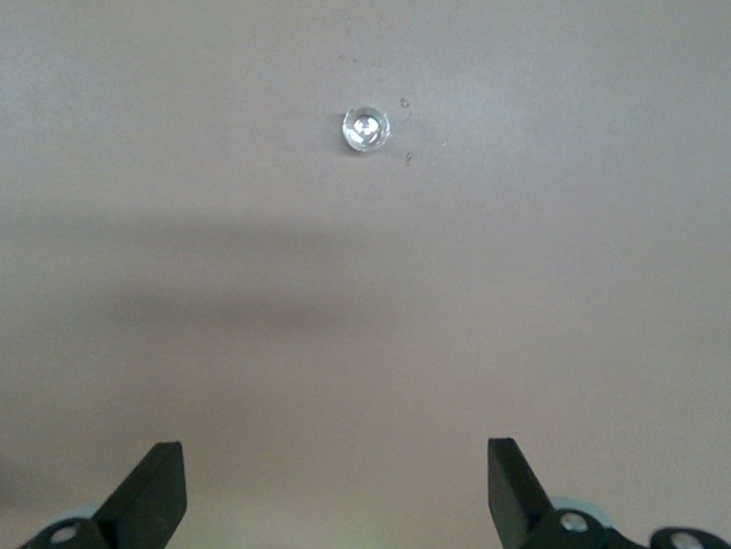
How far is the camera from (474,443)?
0.675 metres

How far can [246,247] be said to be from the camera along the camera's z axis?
0.617 meters

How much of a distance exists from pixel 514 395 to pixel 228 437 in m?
0.372

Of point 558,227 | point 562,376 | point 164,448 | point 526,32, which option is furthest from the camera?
point 562,376

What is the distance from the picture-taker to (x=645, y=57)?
56.9cm

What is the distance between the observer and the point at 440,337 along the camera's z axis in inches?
25.31

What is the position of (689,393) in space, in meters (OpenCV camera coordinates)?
(0.418, 0.154, 0.659)

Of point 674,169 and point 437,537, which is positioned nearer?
point 674,169

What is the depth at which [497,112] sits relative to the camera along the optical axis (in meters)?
0.583

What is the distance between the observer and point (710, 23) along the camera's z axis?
0.561 metres

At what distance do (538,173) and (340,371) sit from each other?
340 mm

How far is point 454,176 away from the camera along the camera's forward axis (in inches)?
23.59

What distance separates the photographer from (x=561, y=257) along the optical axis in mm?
621

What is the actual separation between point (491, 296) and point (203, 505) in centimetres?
47.0

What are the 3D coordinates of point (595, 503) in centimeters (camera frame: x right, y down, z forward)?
(31.1, 30.8, 69.5)

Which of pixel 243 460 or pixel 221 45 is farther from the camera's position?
pixel 243 460

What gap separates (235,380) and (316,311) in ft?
0.453

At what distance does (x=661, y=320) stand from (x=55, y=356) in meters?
0.759

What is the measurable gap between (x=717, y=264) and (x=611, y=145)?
20.2cm

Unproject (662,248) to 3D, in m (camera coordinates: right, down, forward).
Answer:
(0.362, -0.032, 0.618)

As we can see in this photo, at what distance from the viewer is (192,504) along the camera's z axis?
0.694 metres

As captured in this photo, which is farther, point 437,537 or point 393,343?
point 437,537

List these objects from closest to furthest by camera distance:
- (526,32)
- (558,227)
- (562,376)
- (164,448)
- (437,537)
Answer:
(164,448), (526,32), (558,227), (562,376), (437,537)
